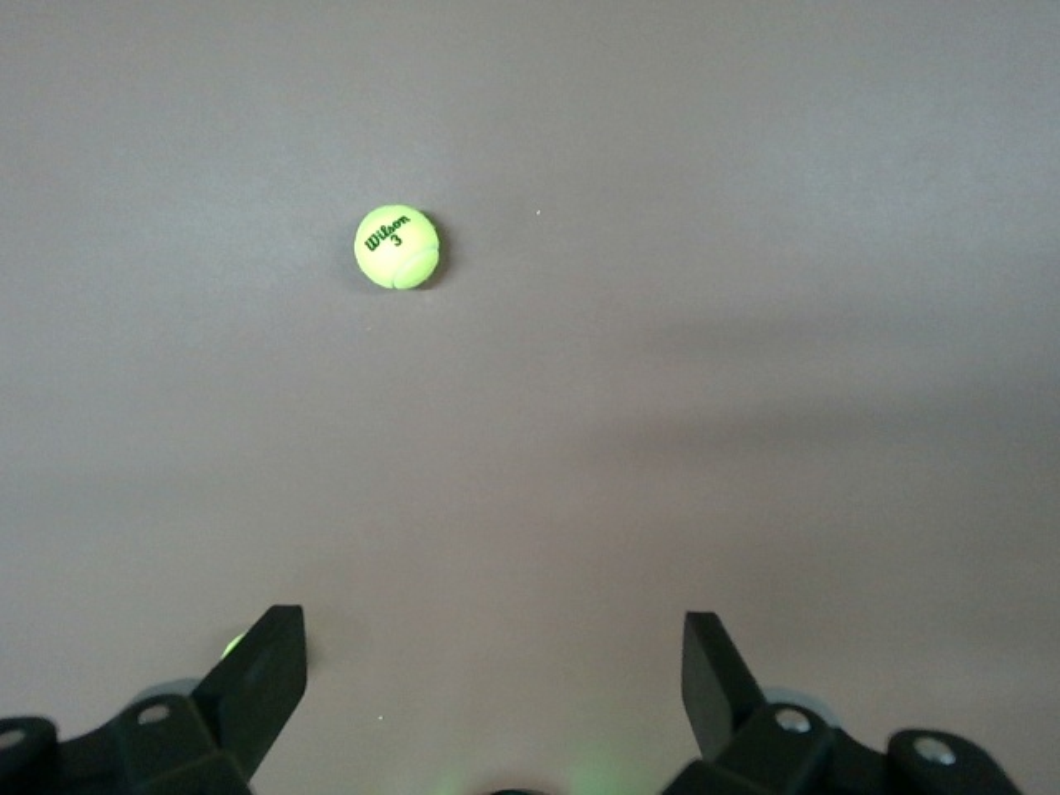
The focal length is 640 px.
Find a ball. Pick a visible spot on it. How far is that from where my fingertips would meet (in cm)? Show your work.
Where the fingertips would meet: at (494, 647), depth ≈ 16.4 cm
Ball: at (395, 240), depth ≈ 51.0 cm
Ahead = object depth − fingertip depth = 51.0 − 16.4 = 34.6 cm
Right of the fingertips ≈ -10.1 cm
Down from the fingertips ≈ -19.2 cm
Straight-line distance = √(ahead² + right² + down²) = √(34.6² + (-10.1)² + (-19.2)²) = 40.8 cm
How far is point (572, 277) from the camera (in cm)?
57.1
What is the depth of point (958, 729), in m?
0.666
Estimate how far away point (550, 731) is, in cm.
66.8
